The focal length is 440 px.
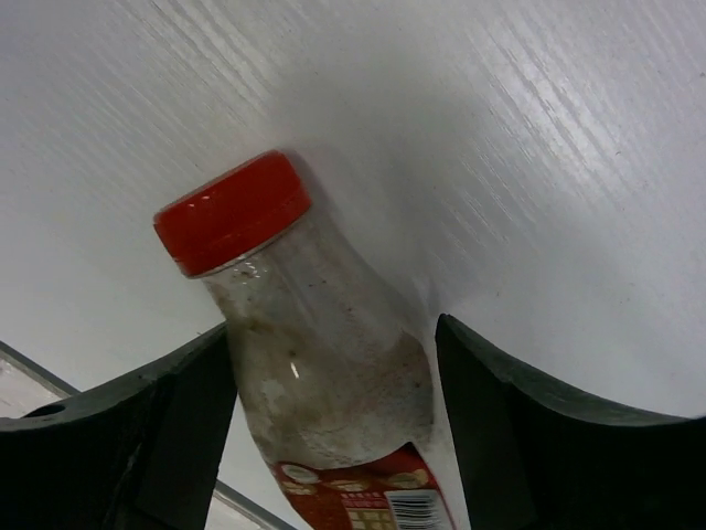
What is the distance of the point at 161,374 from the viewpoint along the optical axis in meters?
0.09

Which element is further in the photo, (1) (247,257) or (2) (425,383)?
(2) (425,383)

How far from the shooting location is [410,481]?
126 mm

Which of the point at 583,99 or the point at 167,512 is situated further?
the point at 583,99

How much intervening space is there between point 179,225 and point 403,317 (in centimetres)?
8.7

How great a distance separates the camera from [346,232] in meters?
0.14

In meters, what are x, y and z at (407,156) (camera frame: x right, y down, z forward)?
(0.016, -0.033, 0.131)

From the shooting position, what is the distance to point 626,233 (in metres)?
0.14

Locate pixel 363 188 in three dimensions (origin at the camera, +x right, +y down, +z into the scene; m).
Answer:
(0.003, -0.025, 0.137)

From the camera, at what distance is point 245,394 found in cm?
12.3

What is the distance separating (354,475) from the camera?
4.88 inches

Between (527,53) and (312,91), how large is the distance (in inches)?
2.31

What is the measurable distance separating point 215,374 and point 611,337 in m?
0.14

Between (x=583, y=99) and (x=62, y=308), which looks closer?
(x=583, y=99)

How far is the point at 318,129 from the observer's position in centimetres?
12.9

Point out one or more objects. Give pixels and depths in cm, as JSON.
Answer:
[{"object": "red cap", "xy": [232, 210], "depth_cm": 10.3}]

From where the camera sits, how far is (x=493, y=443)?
85 mm

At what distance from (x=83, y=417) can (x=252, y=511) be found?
0.20 meters
